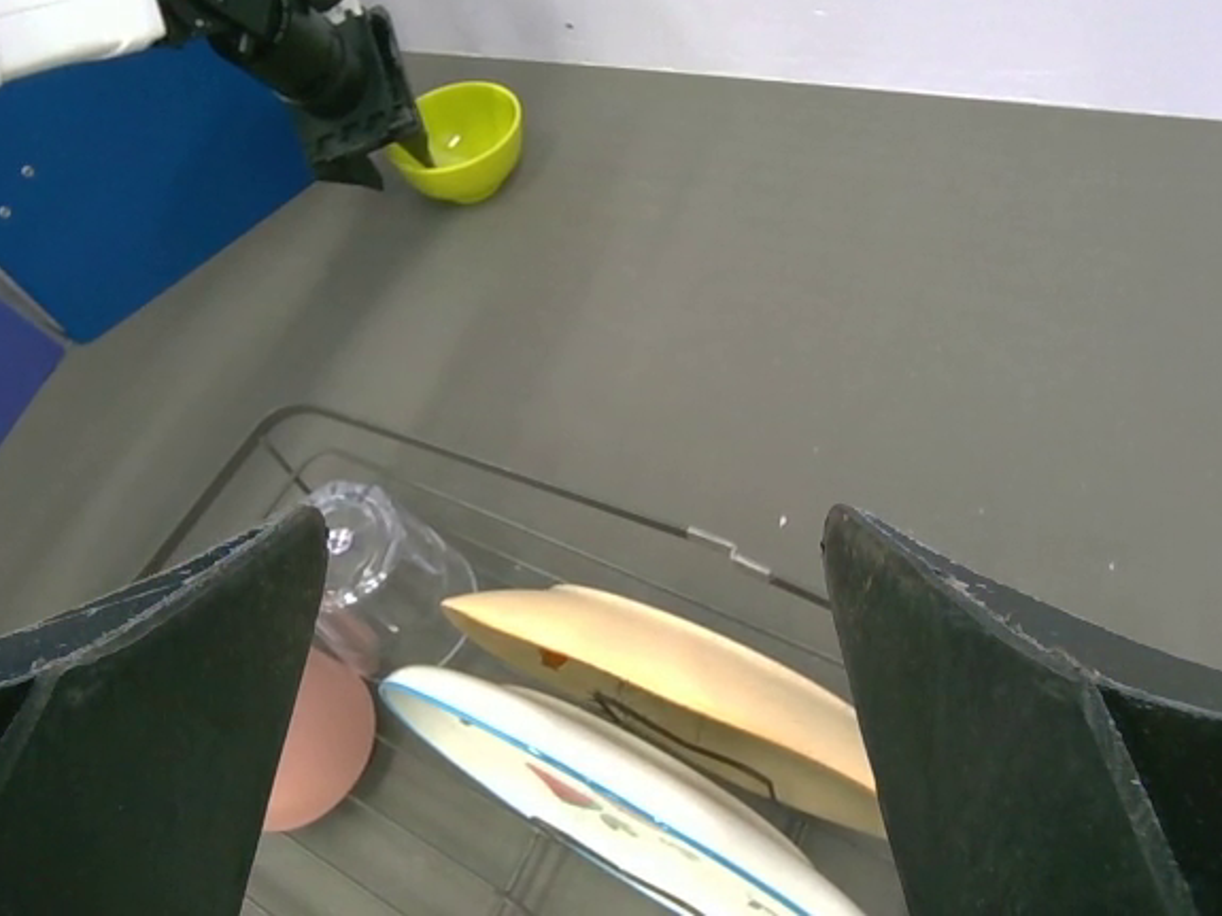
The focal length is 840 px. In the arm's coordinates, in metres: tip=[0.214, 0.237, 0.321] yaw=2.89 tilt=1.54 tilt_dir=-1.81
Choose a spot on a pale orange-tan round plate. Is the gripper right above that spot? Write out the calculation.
Pale orange-tan round plate: at (657, 672)
Going straight down, the gripper lands at: (711, 856)
Gap right in the image ≈ 0.002 m
Gap up in the image ≈ 0.012 m
Image right, in the arm's axes = (cos(yaw), sin(yaw)) = (cos(2.89), sin(2.89)) = (-0.969, 0.249)
Image up, in the arm's axes = (-sin(yaw), cos(yaw)) = (-0.249, -0.969)
Move = gap right * image right + gap up * image up = 0.002 * (-0.969, 0.249) + 0.012 * (-0.249, -0.969) = (-0.005, -0.011) m
New position = tip + move = (0.214, 0.237) + (-0.005, -0.011) = (0.209, 0.226) m
Length of the move = sqrt((-0.005)^2 + (-0.011)^2) = 0.012 m
Lined up (within 0.02 m)? 0.012 < 0.02, so yes
